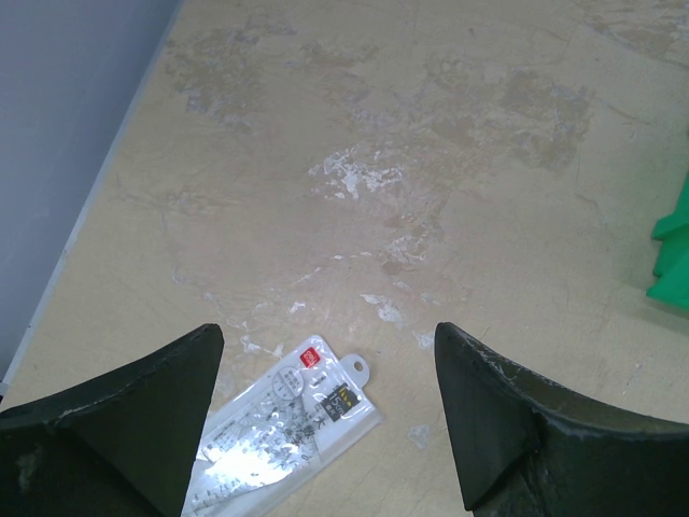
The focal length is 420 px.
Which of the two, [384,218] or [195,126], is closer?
[384,218]

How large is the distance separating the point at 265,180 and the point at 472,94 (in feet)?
0.62

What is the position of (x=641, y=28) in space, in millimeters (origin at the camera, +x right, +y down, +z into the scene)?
(243, -194, 345)

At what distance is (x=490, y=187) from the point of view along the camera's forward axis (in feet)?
1.10

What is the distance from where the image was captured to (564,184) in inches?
12.88

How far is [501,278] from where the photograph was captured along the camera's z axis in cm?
31.9

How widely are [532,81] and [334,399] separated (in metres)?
0.30

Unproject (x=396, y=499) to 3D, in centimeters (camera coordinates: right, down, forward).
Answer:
(3.4, 17.0, 29.8)

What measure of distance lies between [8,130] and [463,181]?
36.5 cm

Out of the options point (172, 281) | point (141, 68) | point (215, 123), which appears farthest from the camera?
point (141, 68)

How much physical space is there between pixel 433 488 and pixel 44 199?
406 millimetres

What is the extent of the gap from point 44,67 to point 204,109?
4.95 inches

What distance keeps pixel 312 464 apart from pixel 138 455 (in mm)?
245

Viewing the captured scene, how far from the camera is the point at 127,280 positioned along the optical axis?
1.178 feet

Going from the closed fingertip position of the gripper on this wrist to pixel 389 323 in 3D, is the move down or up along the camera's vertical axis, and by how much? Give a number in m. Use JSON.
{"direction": "down", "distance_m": 0.022}

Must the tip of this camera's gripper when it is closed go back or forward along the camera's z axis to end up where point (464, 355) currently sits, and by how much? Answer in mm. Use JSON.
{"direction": "back", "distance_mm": 36}

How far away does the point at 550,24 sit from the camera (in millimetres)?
356

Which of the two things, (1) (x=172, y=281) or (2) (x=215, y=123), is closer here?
(1) (x=172, y=281)

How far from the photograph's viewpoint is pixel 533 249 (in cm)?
32.1

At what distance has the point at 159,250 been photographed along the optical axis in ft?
1.18

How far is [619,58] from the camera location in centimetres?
34.2

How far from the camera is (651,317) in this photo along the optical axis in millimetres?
300

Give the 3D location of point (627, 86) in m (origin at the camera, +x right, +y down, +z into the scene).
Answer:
(0.226, -0.143, 0.337)

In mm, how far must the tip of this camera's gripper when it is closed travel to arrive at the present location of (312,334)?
183

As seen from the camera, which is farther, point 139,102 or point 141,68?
point 141,68

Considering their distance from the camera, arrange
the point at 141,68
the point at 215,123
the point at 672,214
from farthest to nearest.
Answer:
1. the point at 141,68
2. the point at 215,123
3. the point at 672,214

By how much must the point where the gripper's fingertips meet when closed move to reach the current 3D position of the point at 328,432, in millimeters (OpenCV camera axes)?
(-7, 101, 160)
